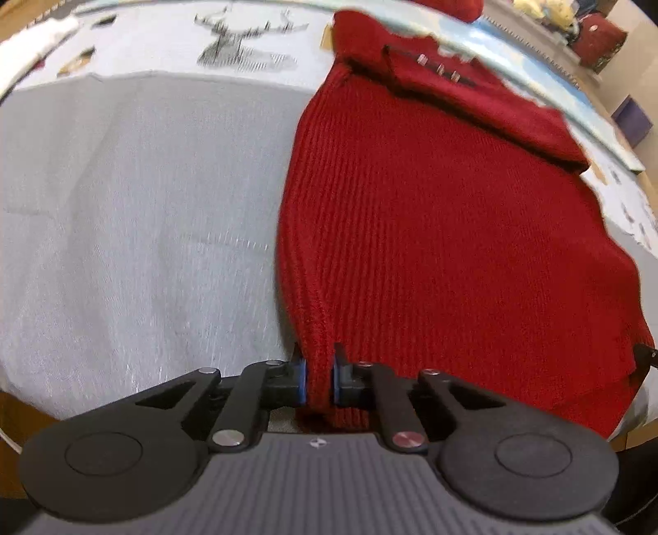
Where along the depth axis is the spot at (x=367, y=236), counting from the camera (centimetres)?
I'd estimate 21.2 cm.
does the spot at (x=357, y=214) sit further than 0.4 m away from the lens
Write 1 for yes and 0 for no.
0
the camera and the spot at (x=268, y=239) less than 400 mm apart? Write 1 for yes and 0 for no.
1
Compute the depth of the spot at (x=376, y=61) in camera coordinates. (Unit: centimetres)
It's about 30.0 cm away.
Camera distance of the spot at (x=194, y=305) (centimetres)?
Roughly 17.9 cm from the viewpoint.
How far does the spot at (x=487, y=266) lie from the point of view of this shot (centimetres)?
Somewhere near 21.0 cm.
